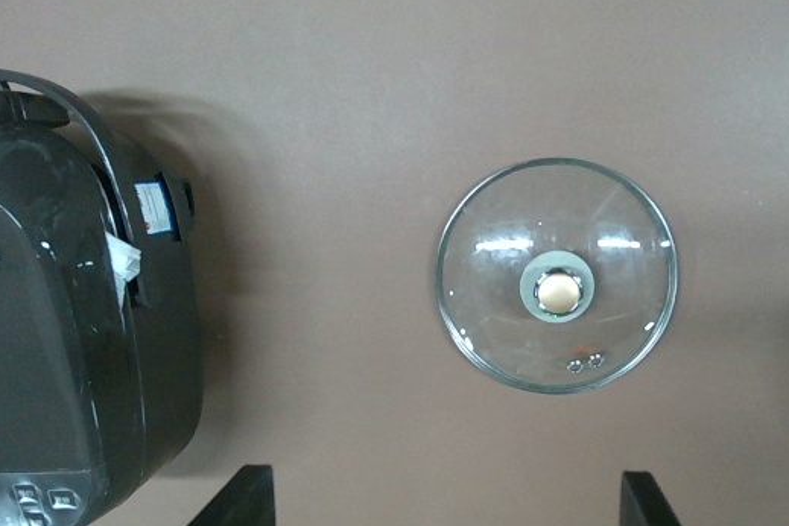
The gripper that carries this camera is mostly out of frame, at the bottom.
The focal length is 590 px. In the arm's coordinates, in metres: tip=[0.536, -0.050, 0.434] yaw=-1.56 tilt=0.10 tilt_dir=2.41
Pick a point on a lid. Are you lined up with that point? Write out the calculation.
Lid: at (557, 259)
Spot straight below the gripper: (504, 272)
Offset right in the picture ≈ 0.051 m
Offset up in the picture ≈ 0.017 m
Picture right, in the arm's axes = (cos(yaw), sin(yaw)) = (cos(-1.56), sin(-1.56)) = (0.011, -1.000)
Picture up, in the arm's axes = (-sin(yaw), cos(yaw)) = (1.000, 0.011)
Move = offset right × picture right + offset up × picture up = 0.051 × (0.011, -1.000) + 0.017 × (1.000, 0.011) = (0.018, -0.051) m
Goal = tip + move = (0.536, -0.050) + (0.018, -0.051) = (0.554, -0.101) m
Length of the move = √(0.018² + (-0.051)²) = 0.054 m
Lined up (within 0.02 m)? 0.054 ≥ 0.02, so no
